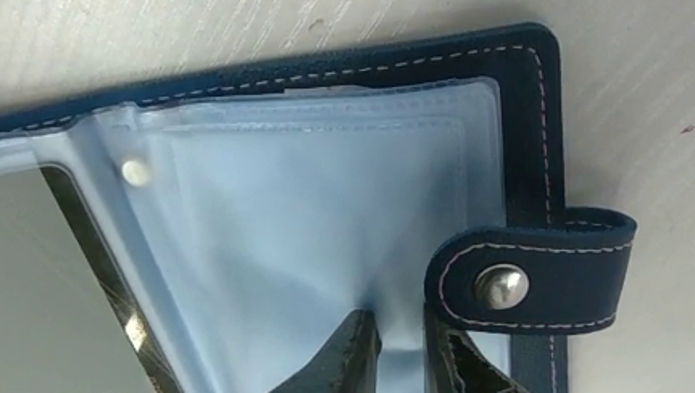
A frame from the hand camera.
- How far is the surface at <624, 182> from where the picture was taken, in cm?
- 13.4 centimeters
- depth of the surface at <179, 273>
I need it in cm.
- 14.4 centimeters
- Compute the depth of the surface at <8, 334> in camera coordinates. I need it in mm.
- 151 millimeters
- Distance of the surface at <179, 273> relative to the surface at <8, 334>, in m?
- 0.040 meters
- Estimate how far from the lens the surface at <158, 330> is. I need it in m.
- 0.150 meters
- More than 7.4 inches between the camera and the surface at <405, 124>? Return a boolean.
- false
